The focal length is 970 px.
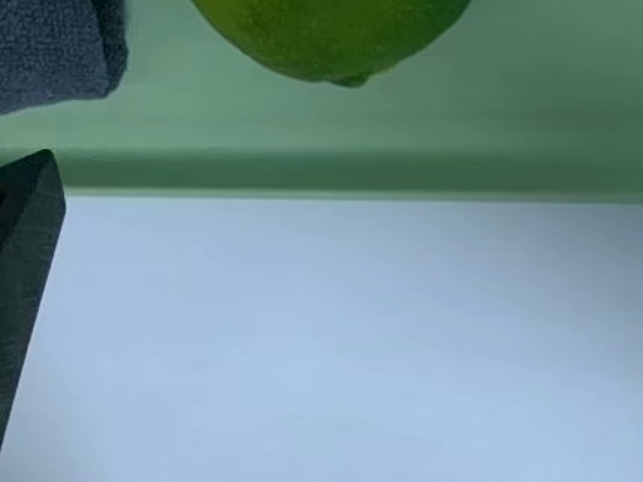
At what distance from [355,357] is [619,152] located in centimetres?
9.8

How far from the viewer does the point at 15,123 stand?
0.269 meters

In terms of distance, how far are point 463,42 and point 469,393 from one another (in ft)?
0.344

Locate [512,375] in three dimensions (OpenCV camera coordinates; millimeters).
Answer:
(54, 38, 271)

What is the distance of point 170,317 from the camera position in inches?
11.56

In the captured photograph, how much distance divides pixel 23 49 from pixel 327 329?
0.390ft

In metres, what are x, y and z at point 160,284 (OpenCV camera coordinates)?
(-0.047, 0.013, 0.289)

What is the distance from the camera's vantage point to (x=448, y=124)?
0.780 feet

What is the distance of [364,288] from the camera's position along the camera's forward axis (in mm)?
270

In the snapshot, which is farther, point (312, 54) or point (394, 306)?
point (394, 306)

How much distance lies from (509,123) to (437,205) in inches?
1.21

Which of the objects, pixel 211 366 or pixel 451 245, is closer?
pixel 451 245

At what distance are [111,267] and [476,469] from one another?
0.125 metres

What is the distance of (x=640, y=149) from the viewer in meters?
0.228

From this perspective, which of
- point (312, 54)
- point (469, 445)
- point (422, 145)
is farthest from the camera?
point (469, 445)

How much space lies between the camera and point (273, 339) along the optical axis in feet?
0.944

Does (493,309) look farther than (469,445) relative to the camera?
No

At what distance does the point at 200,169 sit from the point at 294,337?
0.194ft

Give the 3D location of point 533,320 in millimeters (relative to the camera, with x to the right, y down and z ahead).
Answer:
(57, 21, 261)

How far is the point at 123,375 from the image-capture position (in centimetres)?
31.1

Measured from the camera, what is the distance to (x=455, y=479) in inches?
11.66

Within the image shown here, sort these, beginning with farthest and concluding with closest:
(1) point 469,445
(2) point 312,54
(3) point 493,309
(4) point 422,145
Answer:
1. (1) point 469,445
2. (3) point 493,309
3. (4) point 422,145
4. (2) point 312,54

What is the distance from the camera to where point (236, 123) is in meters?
0.252
